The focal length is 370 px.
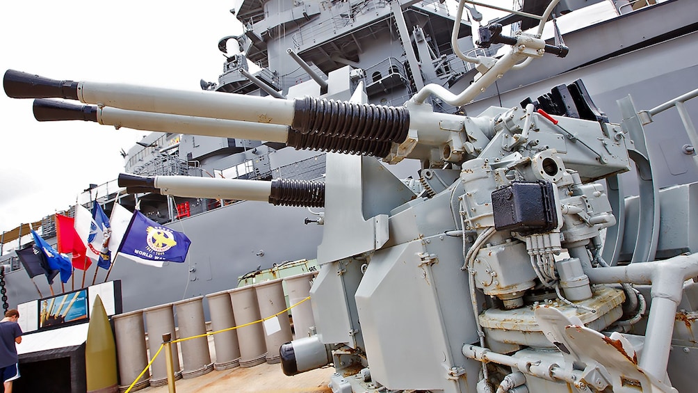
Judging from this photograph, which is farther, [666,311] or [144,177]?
[144,177]

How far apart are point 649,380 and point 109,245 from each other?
8015 mm

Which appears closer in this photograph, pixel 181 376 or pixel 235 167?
pixel 181 376

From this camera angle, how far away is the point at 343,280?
10.8 feet

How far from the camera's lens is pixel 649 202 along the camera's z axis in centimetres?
252

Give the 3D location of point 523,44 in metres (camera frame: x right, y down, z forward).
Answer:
(1.02, -0.88, 2.17)

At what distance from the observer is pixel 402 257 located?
7.37 ft

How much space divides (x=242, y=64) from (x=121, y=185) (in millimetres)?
12346

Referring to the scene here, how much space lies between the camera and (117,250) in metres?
6.68

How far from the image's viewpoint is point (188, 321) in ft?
18.0

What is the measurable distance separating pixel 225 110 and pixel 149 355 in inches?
200

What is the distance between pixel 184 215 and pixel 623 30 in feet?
42.5

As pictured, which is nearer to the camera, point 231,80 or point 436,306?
point 436,306

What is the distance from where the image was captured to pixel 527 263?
6.33 ft

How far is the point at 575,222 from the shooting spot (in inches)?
75.8

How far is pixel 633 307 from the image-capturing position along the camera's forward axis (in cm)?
195

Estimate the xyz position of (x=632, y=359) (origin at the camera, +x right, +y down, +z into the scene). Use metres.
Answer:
(0.93, 0.54, 1.23)

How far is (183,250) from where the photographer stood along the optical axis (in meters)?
7.03

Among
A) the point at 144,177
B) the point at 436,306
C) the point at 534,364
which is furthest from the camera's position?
the point at 144,177

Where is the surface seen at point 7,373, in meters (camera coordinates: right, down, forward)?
(-4.19, 2.17, 4.58)

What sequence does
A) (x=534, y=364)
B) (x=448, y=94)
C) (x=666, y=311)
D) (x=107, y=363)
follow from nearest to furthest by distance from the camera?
(x=666, y=311) → (x=534, y=364) → (x=448, y=94) → (x=107, y=363)

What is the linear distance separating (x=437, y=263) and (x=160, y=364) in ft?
15.8

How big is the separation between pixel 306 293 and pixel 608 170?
4.01 meters
